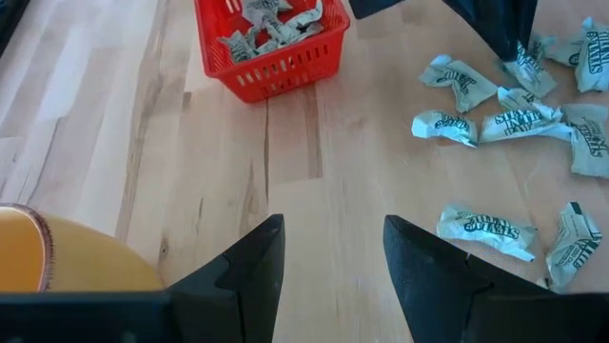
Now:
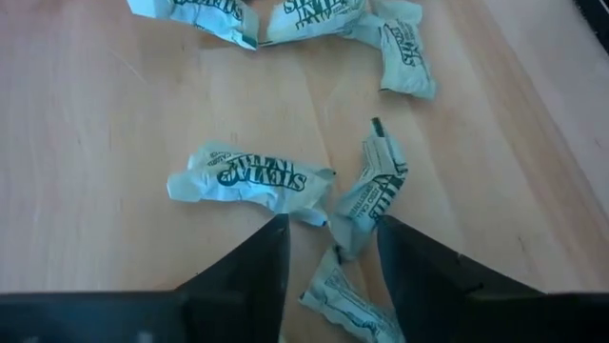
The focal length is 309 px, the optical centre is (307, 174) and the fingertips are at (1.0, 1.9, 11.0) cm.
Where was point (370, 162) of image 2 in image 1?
[566, 227]
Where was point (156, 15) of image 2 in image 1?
[427, 136]
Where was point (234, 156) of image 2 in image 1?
[473, 215]
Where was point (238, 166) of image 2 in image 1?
[475, 221]
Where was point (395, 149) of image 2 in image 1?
[590, 222]
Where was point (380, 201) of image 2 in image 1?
[581, 256]
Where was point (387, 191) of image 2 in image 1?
[586, 250]
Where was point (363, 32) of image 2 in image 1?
[556, 133]
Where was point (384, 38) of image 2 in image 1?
[574, 137]
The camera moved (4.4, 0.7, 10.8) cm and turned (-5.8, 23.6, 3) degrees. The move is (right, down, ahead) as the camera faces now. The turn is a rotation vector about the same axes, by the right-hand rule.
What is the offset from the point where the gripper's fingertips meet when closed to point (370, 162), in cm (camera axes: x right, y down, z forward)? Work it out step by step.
Match in image 1: (566, 227)
Lens distortion: small, but the parallax is too slight for a reliable depth
Depth ≈ 11.0 cm
Right of the camera = (x − centre x) × depth / focal length = (370 − 307) × 11.0 / 309 = 2.2 cm
Down from the camera = (y − centre y) × depth / focal length = (162 − 174) × 11.0 / 309 = -0.4 cm
From the fingertips = (right, down, depth) − fingertips = (2.2, -0.4, 11.0) − (1.0, 1.9, 11.0) = (1.2, -2.3, 0.0) cm
Between the fingers? no
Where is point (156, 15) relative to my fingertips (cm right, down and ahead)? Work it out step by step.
Match in image 1: (427, 136)
Lens distortion: small
Without the rotation = (427, 136) rotated by (5.8, -23.6, -3) degrees = (292, 104)
Shift in x = 292 − 156 = 136 px
Pixels from centre = 292 − 307 = -15 px
Depth = (focal length × move right − pixels from centre × move ahead) / shift = (309 × 4.4 − (-15) × 10.8) / 136 = (1359.6 − (-162)) / 136 = 1521.6 / 136 = 11.2 cm
Right of the camera = (x − centre x) × depth / focal length = (156 − 307) × 11.2 / 309 = -5.5 cm
Down from the camera = (y − centre y) × depth / focal length = (15 − 174) × 11.2 / 309 = -5.8 cm
From the fingertips = (right, down, depth) − fingertips = (-5.5, -5.8, 11.2) − (1.0, 1.9, 11.0) = (-6.5, -7.7, 0.2) cm
Between the fingers? no
